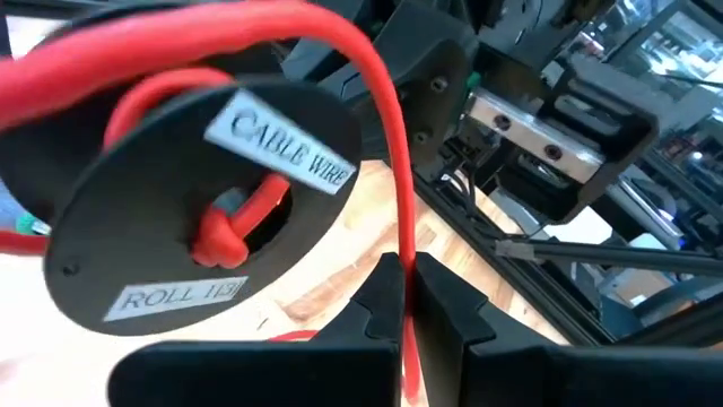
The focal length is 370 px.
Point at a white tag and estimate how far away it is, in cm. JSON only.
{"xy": [250, 129], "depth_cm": 6.4}
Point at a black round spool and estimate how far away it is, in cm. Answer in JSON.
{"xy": [51, 146], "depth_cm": 6.6}
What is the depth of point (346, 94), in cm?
11.2
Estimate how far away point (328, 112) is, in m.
0.075
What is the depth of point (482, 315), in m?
0.066
